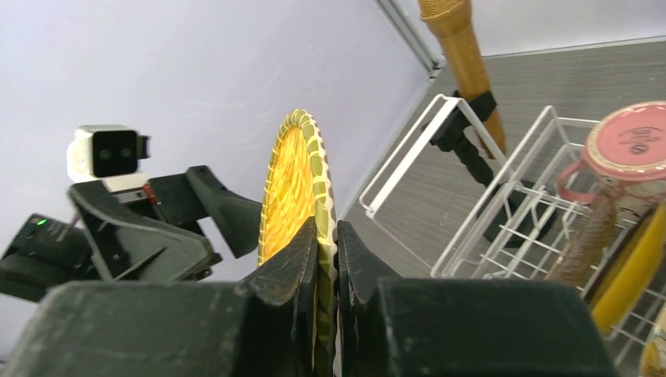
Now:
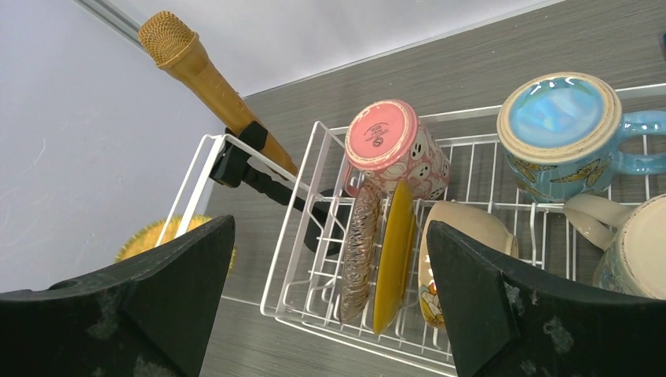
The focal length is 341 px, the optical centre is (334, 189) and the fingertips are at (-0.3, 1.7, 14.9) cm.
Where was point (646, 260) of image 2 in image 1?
out of view
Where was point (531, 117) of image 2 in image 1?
out of view
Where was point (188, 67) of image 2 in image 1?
[450, 24]
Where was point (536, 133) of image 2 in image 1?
out of view
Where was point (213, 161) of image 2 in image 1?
[440, 122]
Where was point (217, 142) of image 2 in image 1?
[448, 104]
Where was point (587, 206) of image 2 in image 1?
out of view
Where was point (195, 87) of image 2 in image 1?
[447, 45]
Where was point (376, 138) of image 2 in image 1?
[637, 144]
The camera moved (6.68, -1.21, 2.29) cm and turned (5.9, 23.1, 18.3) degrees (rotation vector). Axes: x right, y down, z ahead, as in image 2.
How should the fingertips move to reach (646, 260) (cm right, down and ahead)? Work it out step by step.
Same point in image 1: out of view, so can't triangulate
Depth by eye: about 18.3 cm
Right of the camera: about 17.0 cm
Down from the camera: about 3.9 cm
From the fingertips = (right, down, depth) - fingertips = (17.0, 3.9, 18.3) - (-0.3, 1.7, 14.9) = (17.3, 2.2, 3.4) cm
Would closing now pinch that exact spot? no
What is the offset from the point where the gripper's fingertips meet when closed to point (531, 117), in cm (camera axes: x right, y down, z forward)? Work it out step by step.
Same point in image 1: out of view, so can't triangulate
Depth by eye: about 27.4 cm
Right of the camera: about 16.0 cm
Down from the camera: about -5.8 cm
From the fingertips = (right, down, depth) - fingertips = (16.0, -5.8, 27.4) - (-0.3, 1.7, 14.9) = (16.3, -7.5, 12.5) cm
Would closing now pinch that exact spot? no
